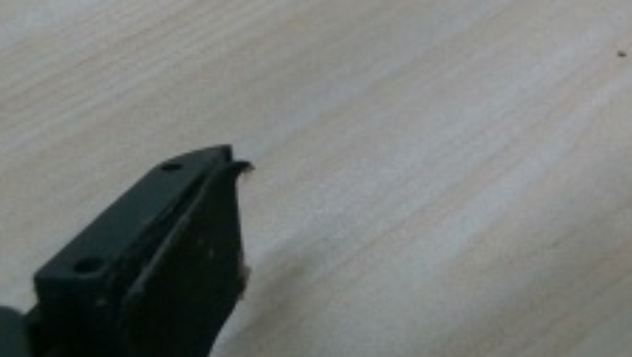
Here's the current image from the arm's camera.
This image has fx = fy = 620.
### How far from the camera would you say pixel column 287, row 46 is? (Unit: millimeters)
140 mm

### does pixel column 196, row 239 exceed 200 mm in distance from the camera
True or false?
false

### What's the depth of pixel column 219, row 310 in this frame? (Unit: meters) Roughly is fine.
0.09 m

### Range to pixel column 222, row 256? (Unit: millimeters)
91 mm

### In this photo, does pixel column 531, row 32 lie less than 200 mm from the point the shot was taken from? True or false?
true

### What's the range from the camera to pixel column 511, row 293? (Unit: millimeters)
114 mm

